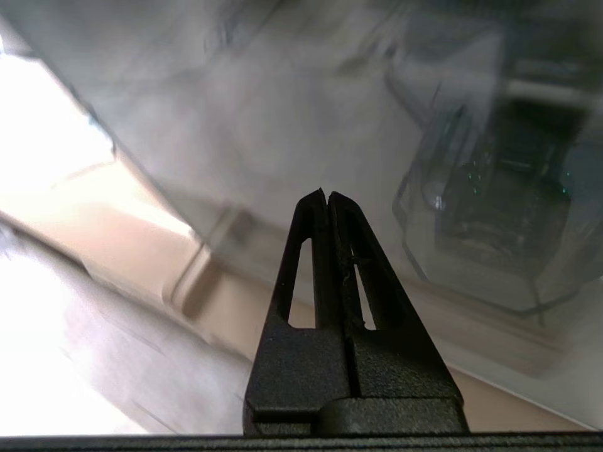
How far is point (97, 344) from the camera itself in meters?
1.51

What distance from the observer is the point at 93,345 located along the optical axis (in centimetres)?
151.2

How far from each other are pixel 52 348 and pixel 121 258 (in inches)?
53.47

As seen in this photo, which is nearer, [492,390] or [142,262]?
[492,390]

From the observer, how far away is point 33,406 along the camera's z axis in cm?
146.6

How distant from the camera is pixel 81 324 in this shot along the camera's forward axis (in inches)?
61.87

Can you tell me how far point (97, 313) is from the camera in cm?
157.3

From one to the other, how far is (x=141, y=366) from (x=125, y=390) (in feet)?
0.31

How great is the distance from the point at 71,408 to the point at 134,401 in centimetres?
26.5

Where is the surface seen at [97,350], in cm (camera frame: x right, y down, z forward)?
(-76.3, 46.5, 149.8)

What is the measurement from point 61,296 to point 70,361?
0.30 metres

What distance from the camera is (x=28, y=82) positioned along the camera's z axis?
0.82 meters

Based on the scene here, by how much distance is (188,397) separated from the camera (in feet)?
4.32

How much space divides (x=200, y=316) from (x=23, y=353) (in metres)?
1.58

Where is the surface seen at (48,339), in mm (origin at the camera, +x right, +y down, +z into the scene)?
(-1008, 454, 1589)

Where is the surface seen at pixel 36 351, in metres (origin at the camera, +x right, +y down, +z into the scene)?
(-1.051, 0.496, 1.579)

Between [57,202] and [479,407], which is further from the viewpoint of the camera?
[57,202]

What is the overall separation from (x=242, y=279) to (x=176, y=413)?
1067 mm

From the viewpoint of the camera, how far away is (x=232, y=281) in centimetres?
45.9

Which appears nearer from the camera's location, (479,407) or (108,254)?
(479,407)

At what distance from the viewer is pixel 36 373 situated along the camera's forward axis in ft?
5.02
